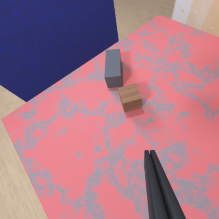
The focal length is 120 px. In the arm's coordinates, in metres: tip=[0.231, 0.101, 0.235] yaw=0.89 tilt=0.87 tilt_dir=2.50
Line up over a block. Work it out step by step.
Block: pixel (113, 68)
Going straight down, the gripper lands at: (141, 168)
Gap right in the image ≈ -0.052 m
Gap up in the image ≈ 0.227 m
Image right, in the arm's axes = (cos(yaw), sin(yaw)) = (cos(0.89), sin(0.89)) = (0.629, 0.777)
Image up, in the arm's axes = (-sin(yaw), cos(yaw)) = (-0.777, 0.629)
Move = gap right × image right + gap up × image up = -0.052 × (0.629, 0.777) + 0.227 × (-0.777, 0.629) = (-0.209, 0.102) m
New position = tip + move = (0.231, 0.101) + (-0.209, 0.102) = (0.022, 0.203) m
Distance to move = √((-0.209)² + 0.102²) = 0.233 m
Lined up already (within 0.02 m)? 0.233 ≥ 0.02, so no
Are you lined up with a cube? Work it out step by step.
Cube: pixel (130, 97)
Going straight down, the gripper lands at: (141, 168)
Gap right in the image ≈ -0.011 m
Gap up in the image ≈ 0.135 m
Image right, in the arm's axes = (cos(yaw), sin(yaw)) = (cos(0.89), sin(0.89)) = (0.629, 0.777)
Image up, in the arm's axes = (-sin(yaw), cos(yaw)) = (-0.777, 0.629)
Move = gap right × image right + gap up × image up = -0.011 × (0.629, 0.777) + 0.135 × (-0.777, 0.629) = (-0.112, 0.076) m
New position = tip + move = (0.231, 0.101) + (-0.112, 0.076) = (0.119, 0.177) m
Distance to move = √((-0.112)² + 0.076²) = 0.135 m
Lined up (within 0.02 m)? 0.135 ≥ 0.02, so no
